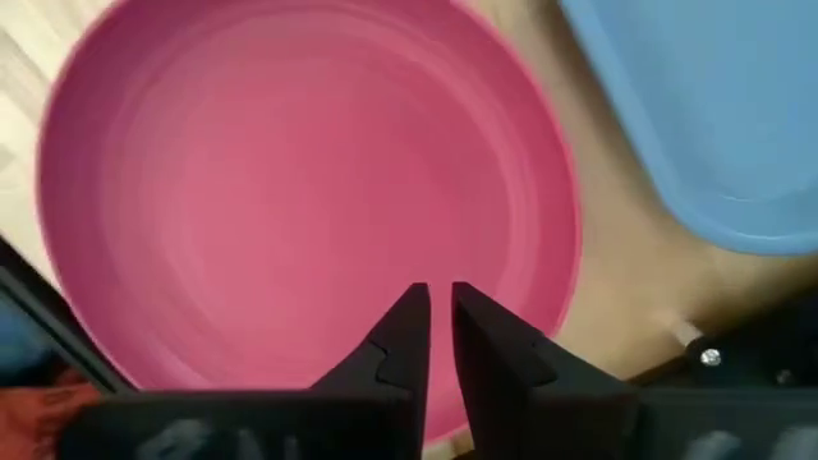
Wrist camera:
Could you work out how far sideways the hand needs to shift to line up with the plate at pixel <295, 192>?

7.3 centimeters to the left

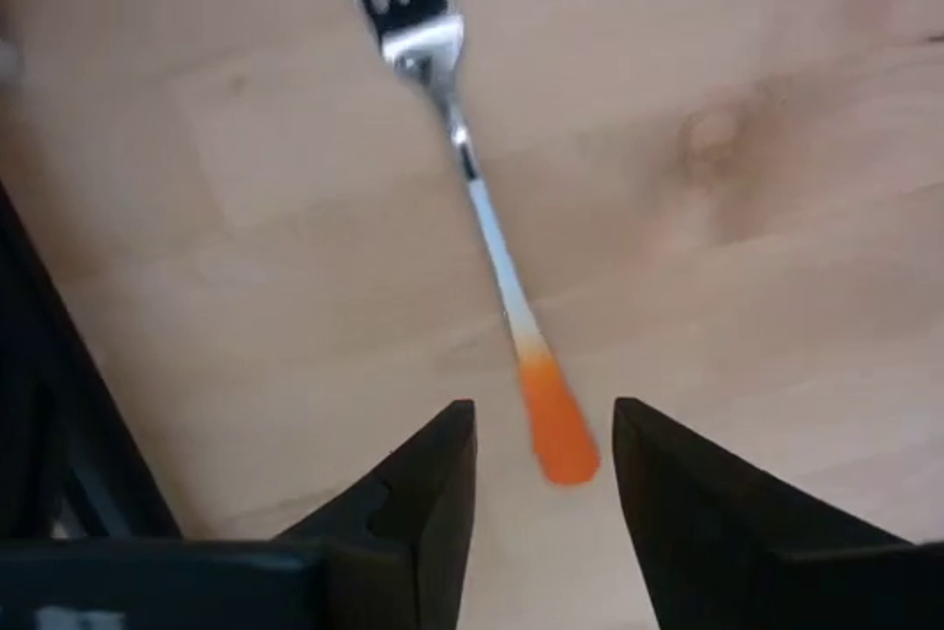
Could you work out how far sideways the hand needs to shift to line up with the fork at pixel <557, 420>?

1.5 centimeters to the right

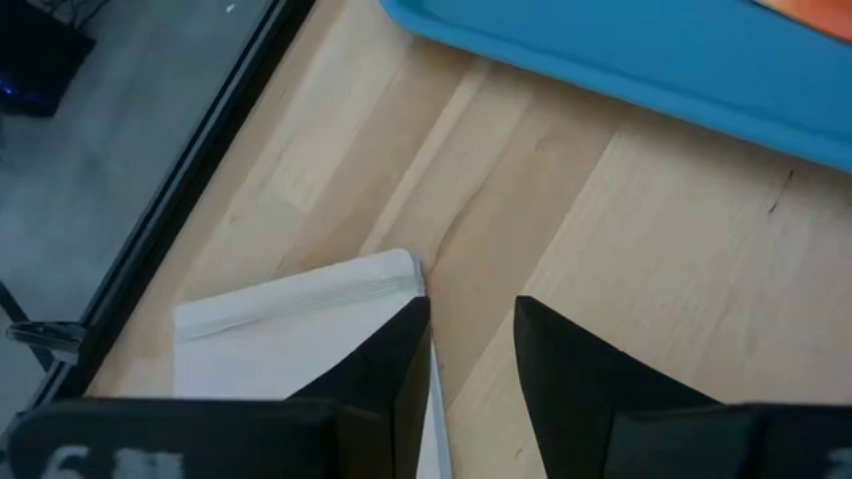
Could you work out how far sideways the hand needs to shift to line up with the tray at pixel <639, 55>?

9.7 centimeters to the right

